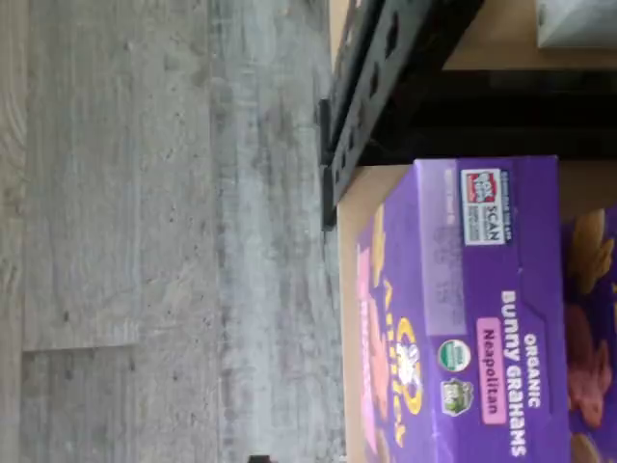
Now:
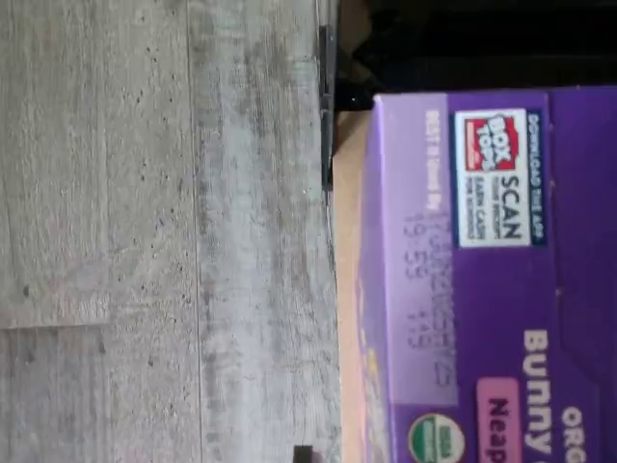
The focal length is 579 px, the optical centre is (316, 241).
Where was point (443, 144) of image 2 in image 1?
[455, 187]
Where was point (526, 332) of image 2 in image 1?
[503, 292]
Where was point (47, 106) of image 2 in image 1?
[89, 159]
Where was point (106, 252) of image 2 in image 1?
[138, 283]
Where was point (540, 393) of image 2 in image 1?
[512, 326]
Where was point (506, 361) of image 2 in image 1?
[492, 308]
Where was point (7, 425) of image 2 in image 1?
[45, 436]
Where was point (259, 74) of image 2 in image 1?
[269, 136]
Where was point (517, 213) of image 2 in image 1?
[496, 226]
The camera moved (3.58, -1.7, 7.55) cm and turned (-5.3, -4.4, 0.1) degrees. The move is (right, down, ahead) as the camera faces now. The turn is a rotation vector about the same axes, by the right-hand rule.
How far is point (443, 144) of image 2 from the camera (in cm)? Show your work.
Same point in image 1: (455, 187)
Lens distortion: small
With the camera's turn undone = (455, 187) rotated by (5.3, 4.4, -0.1) degrees = (505, 130)
Shift in x = 505 − 443 = 62 px
Pixels from centre = 505 − 316 = 189 px
Depth = (focal length × move right − pixels from centre × move ahead) / shift = (579 × 3.58 − 189 × 7.55) / 62 = (2072.82 − 1426.95) / 62 = 645.87 / 62 = 10.4 cm
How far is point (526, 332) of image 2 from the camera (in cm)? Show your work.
Same point in image 1: (503, 292)
Lens distortion: small
With the camera's turn undone = (503, 292) rotated by (5.3, 4.4, -0.1) degrees = (553, 239)
Shift in y = 239 − 332 = -93 px
Pixels from centre = 239 − 241 = -2 px
Depth = (focal length × move down − pixels from centre × move ahead) / shift = (579 × (-1.7) − (-2) × 7.55) / (-93) = (-984.3 − (-15.1)) / (-93) = -969.2 / (-93) = 10.4 cm
